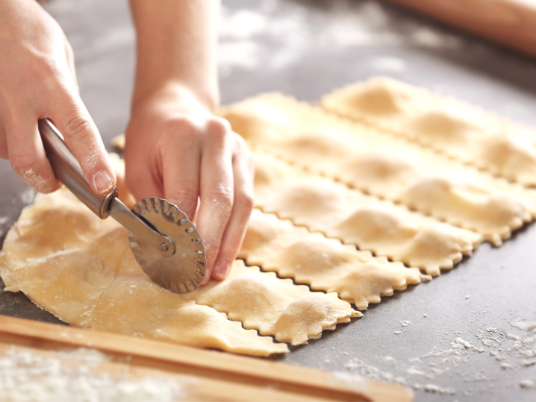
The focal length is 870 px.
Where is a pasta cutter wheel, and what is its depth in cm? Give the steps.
Location: (142, 223)
Edge pixels: (38, 126), (202, 278)
Size in the image = sqrt((202 - 38)^2 + (278 - 126)^2) = 224 px
Physical size: about 15.5 cm
Distance = focal length * physical size / size in the image = 870 * 15.5 / 224 = 60.2 cm
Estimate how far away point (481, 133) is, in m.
0.844
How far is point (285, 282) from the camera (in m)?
0.653
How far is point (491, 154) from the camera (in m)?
0.811
